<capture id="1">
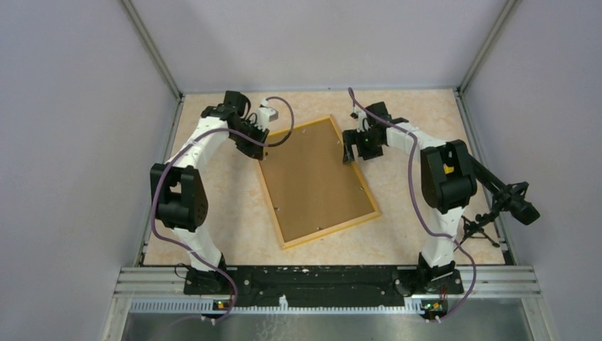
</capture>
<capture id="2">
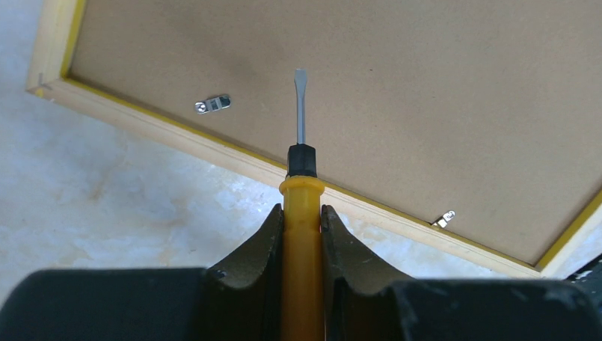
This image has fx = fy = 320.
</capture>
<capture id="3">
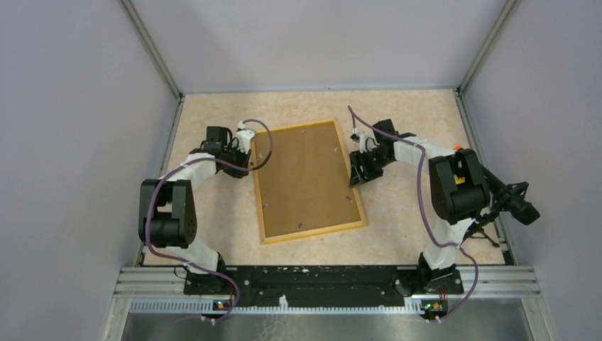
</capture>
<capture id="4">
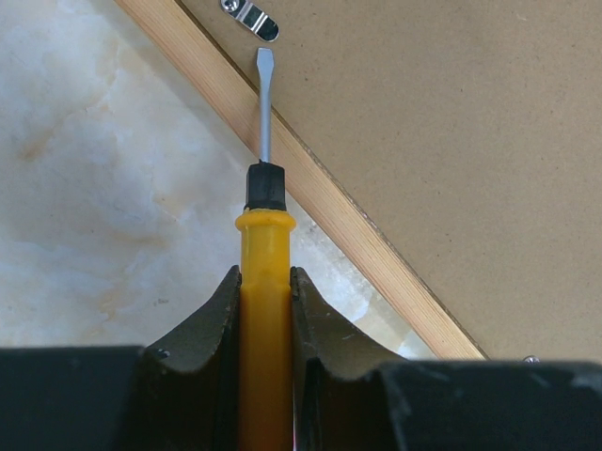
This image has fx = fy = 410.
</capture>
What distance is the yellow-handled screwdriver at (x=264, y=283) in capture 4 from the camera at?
approx. 121 millimeters
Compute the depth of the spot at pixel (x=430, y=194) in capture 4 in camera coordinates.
approx. 170 millimeters
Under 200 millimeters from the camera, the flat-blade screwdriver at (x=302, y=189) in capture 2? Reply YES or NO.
YES
